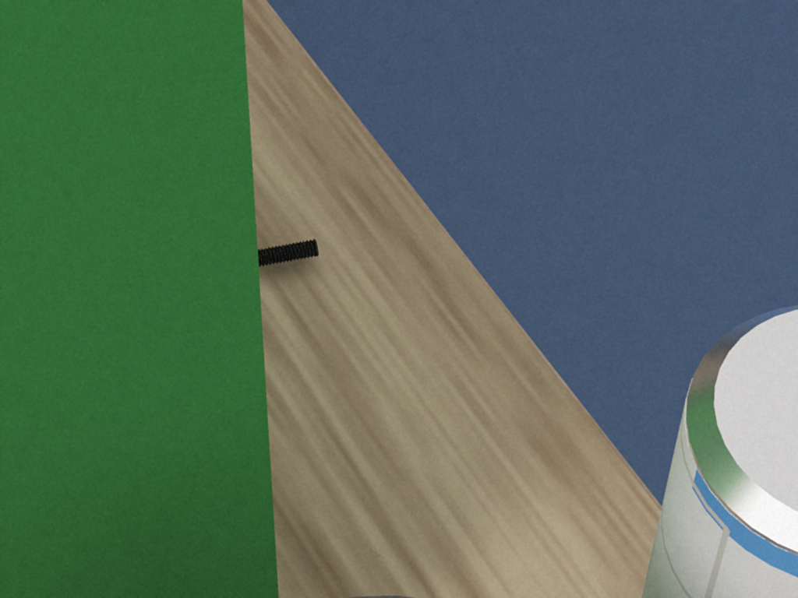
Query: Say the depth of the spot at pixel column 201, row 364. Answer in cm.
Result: approximately 28.8 cm
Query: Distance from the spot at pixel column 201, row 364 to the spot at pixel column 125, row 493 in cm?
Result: approximately 2.9 cm
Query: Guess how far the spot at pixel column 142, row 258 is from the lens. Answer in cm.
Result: approximately 26.3 cm
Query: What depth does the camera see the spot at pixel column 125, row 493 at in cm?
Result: approximately 30.1 cm
